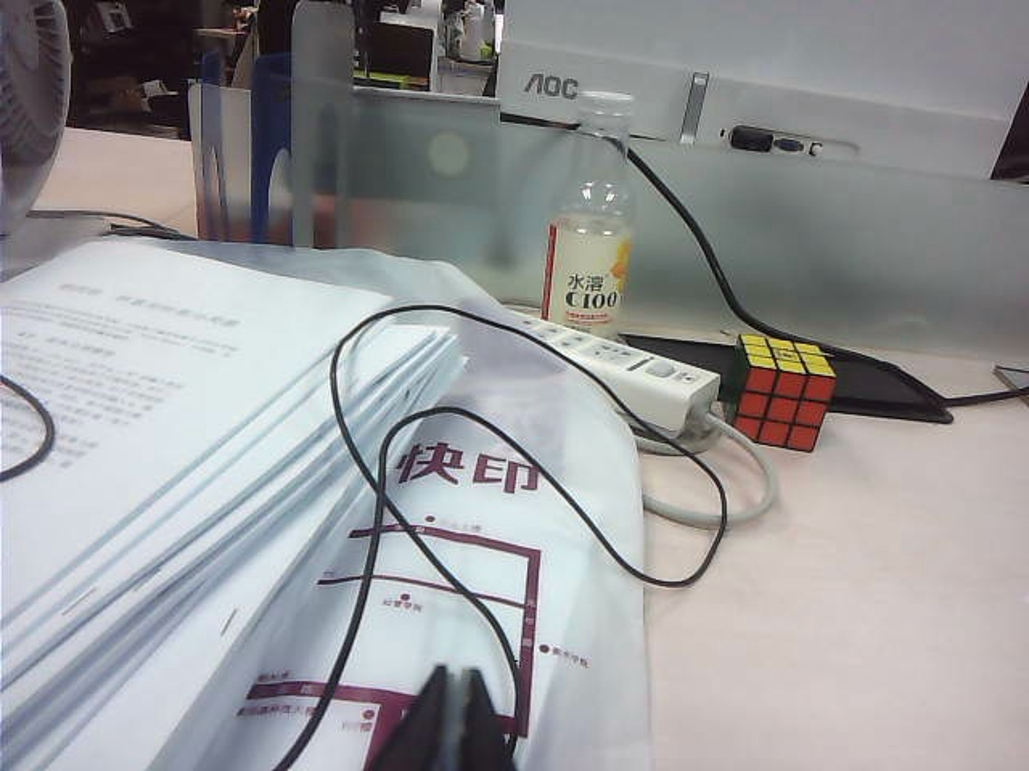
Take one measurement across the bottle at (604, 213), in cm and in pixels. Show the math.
True span: about 5.8 cm
Edge pixels: (555, 209), (632, 216)
Span in the image = sqrt((632 - 555)^2 + (216 - 209)^2) = 77 px
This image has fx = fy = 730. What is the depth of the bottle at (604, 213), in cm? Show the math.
Depth = focal length * true span / span in the image = 730 * 5.8 / 77 = 55.0 cm
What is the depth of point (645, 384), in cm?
47.1
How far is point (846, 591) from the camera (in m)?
0.377
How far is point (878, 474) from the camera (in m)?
0.487
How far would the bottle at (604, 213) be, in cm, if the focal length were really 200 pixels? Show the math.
Depth = focal length * true span / span in the image = 200 * 5.8 / 77 = 15.1 cm
